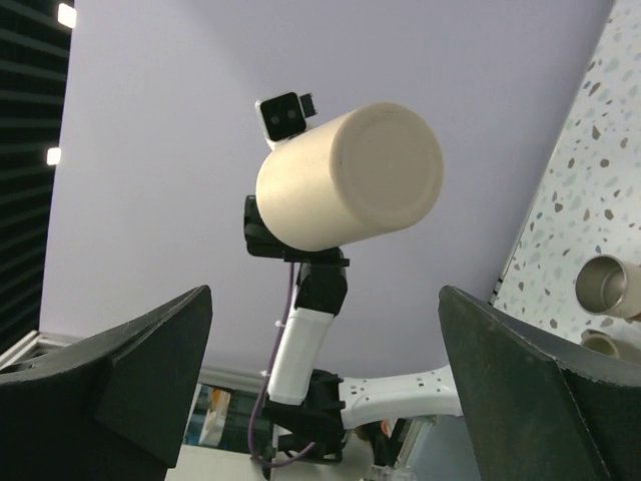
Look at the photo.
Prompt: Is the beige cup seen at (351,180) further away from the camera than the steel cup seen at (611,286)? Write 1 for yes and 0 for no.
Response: 0

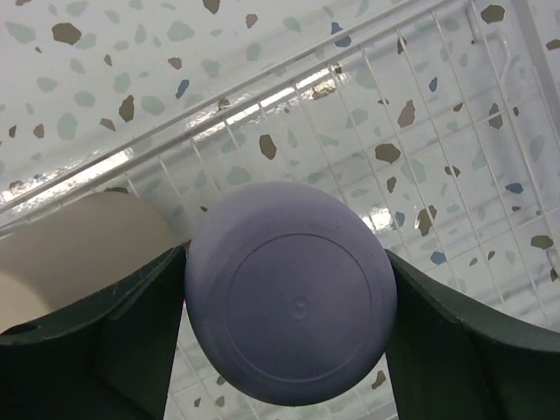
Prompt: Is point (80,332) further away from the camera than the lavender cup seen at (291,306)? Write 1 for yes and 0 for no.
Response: 0

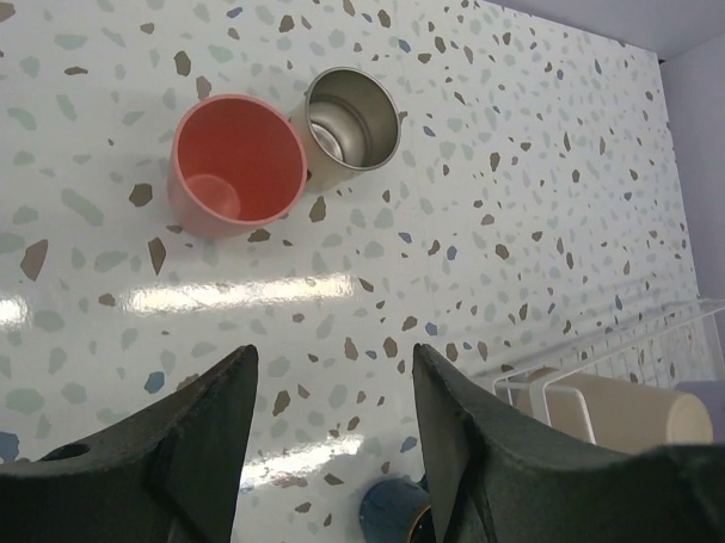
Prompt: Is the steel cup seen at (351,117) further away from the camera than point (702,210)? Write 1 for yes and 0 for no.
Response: 0

